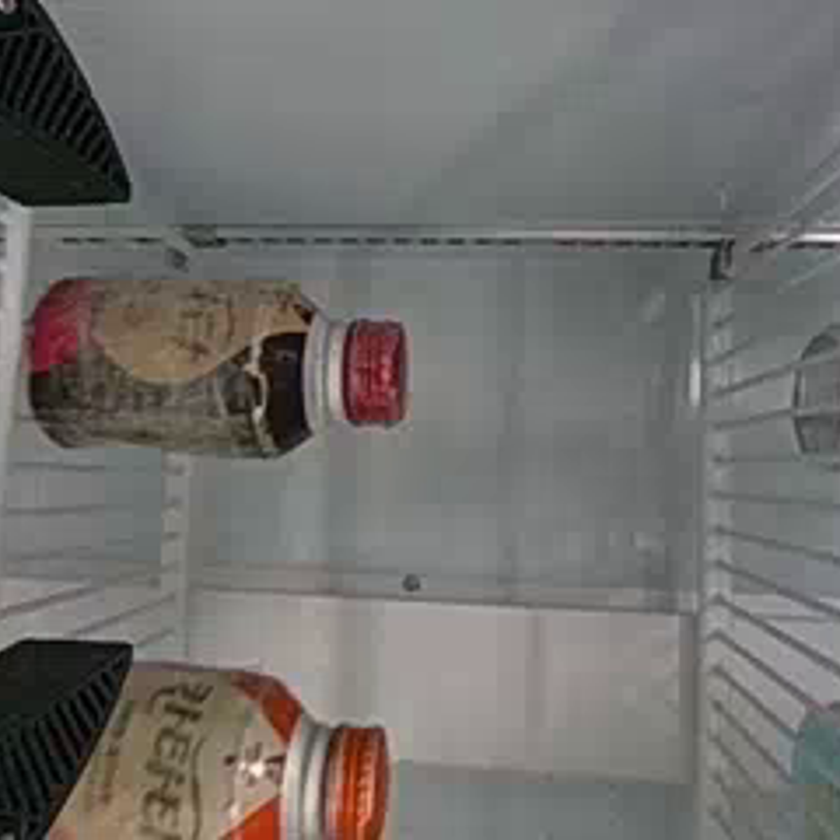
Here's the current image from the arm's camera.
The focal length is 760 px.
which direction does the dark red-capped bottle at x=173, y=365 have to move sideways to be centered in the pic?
right
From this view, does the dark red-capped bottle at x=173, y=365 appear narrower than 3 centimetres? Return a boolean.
false
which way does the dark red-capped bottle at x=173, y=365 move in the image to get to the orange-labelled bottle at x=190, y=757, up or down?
down
